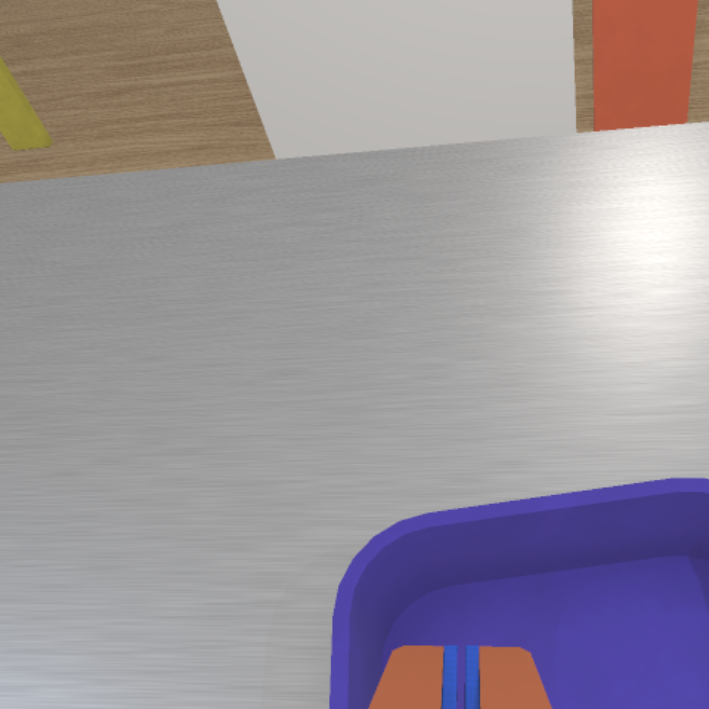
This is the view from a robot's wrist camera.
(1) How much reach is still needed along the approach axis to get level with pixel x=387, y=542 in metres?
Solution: 0.213 metres
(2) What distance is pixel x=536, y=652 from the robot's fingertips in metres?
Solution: 0.291 metres
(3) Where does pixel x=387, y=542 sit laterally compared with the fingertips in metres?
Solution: left by 0.036 metres
